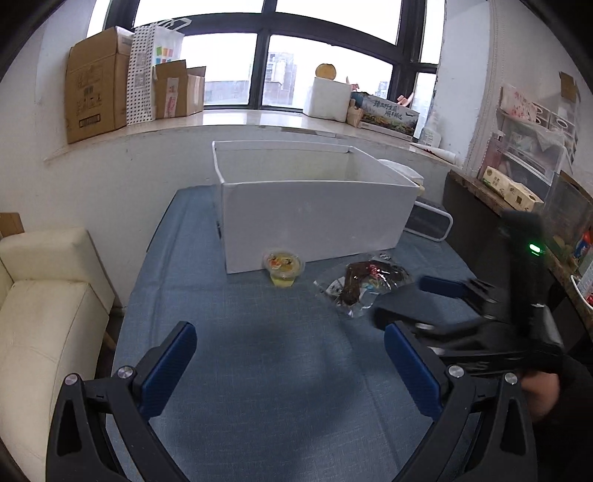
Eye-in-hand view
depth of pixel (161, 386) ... 7 centimetres
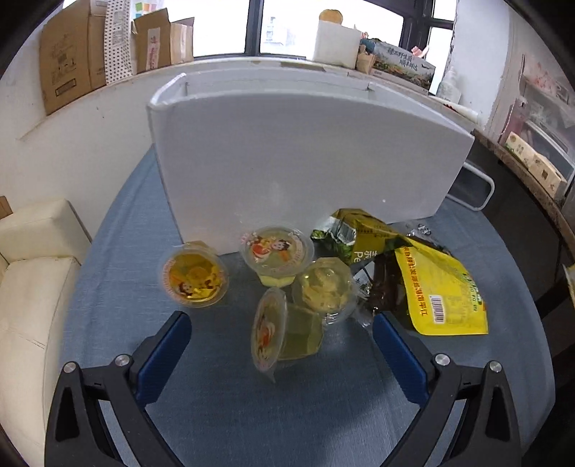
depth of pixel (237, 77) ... 22 centimetres
